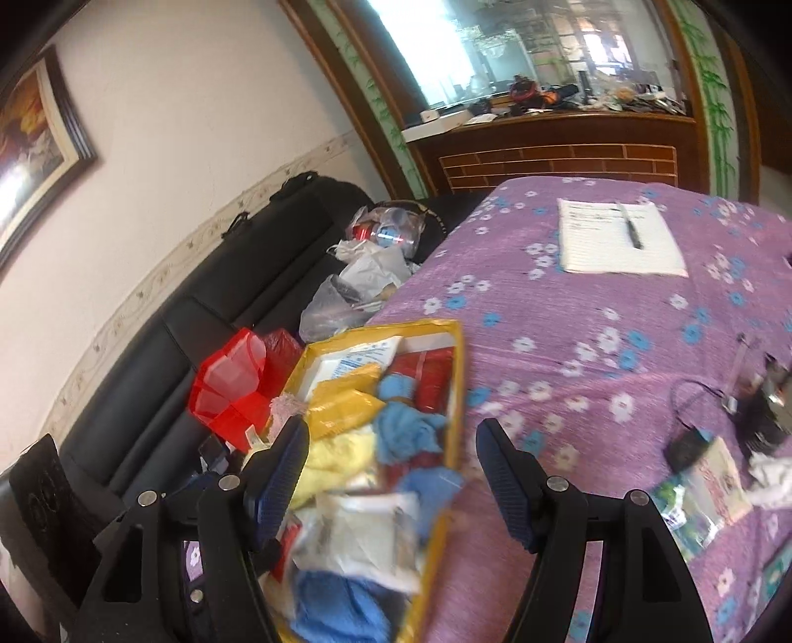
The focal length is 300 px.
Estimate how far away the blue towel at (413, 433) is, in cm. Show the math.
Actual size ≈ 4.3 cm
Edge pixels: (375, 433), (436, 433)
Size in the image = 436 − 375 = 61 px
Distance = focal length × actual size ÷ size in the image = 300 × 4.3 ÷ 61 = 21.1 cm
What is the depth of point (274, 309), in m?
1.058
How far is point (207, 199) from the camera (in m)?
1.040
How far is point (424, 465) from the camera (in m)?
0.202
